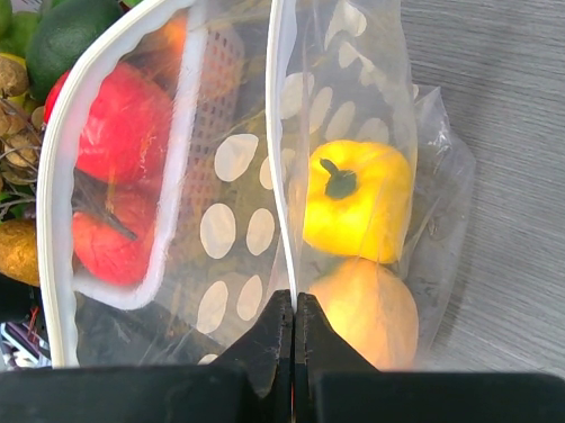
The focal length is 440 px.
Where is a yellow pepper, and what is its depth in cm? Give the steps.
Position in the image: (361, 181)
Edge pixels: (352, 256), (364, 143)
Span in the image = √((364 - 352)² + (256 - 143)²) = 114 px
True span ≈ 6.9 cm
Distance = focal length · true span / span in the image = 440 · 6.9 / 114 = 26.6 cm
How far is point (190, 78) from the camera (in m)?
0.278
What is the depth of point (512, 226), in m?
0.296
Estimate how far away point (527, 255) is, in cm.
29.3
